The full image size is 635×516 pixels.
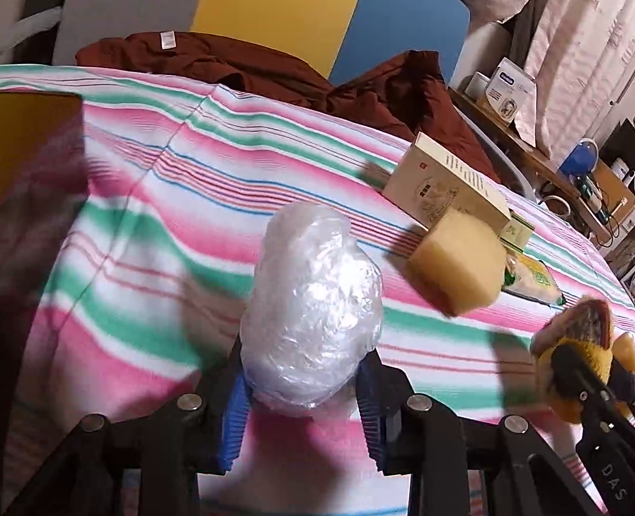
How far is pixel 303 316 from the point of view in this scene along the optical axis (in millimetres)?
92

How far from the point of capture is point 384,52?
74.4cm

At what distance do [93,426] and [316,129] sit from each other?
0.948ft

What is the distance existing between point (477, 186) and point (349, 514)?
230 millimetres

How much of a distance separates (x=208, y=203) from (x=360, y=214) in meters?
0.10

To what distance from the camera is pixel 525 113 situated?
39.17 inches

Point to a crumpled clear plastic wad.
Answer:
[312,313]

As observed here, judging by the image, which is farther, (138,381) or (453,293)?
(453,293)

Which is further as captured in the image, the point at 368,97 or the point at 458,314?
the point at 368,97

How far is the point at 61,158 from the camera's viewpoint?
0.10 meters

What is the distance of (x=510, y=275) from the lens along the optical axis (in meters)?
0.24

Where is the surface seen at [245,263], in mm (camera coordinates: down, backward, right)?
(3, -153, -34)

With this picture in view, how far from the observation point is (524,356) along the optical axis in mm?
197

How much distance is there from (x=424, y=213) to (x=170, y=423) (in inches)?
9.05

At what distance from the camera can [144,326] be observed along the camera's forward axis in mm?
108

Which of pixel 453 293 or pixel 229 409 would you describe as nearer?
pixel 229 409

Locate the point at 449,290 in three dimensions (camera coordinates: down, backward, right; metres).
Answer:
(0.020, -0.190, 0.082)

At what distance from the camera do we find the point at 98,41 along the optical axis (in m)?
0.48
